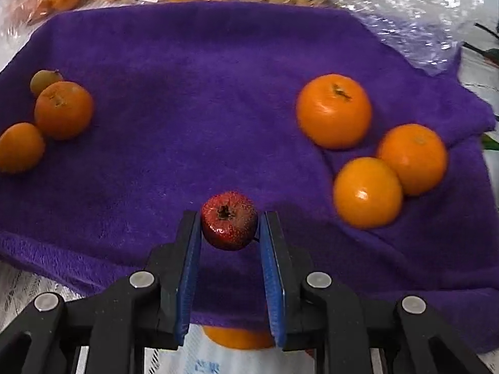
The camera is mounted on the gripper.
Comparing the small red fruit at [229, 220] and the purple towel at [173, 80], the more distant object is the purple towel.
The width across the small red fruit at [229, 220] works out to 2.1 cm.
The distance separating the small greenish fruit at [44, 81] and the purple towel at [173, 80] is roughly 10.0 cm.
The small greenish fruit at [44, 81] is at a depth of 20.3 cm.
